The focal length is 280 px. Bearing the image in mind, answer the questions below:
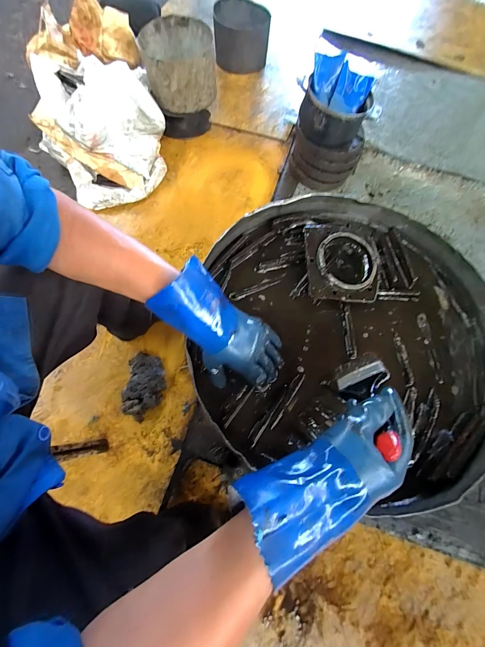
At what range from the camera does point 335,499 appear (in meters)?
0.243

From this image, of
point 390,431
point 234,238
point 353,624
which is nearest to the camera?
point 390,431

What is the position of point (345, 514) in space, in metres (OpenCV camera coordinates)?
(0.093, 0.171, 0.247)

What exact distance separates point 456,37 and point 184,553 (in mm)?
2597

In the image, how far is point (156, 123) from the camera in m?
1.100

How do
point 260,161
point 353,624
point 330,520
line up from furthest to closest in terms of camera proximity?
point 260,161 > point 353,624 > point 330,520

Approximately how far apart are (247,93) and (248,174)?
55.4cm

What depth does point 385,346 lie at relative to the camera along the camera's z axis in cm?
52.1

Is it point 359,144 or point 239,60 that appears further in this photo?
point 239,60

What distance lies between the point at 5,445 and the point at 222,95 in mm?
1636

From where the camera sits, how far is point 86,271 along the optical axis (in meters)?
0.357

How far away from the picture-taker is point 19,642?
0.204 metres

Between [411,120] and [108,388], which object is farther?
[411,120]

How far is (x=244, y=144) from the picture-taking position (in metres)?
1.242

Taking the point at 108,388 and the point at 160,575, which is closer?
the point at 160,575

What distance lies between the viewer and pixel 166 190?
114.5 cm

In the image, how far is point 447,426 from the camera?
0.468 meters

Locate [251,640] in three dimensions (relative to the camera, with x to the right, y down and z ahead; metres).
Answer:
(0.022, 0.753, 0.657)

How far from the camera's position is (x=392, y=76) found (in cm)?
140.5

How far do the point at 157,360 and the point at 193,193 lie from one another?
73.1cm

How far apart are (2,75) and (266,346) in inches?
74.63

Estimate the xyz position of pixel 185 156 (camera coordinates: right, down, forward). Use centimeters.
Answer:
(-24.1, -71.0, 117.1)

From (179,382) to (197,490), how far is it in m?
0.300
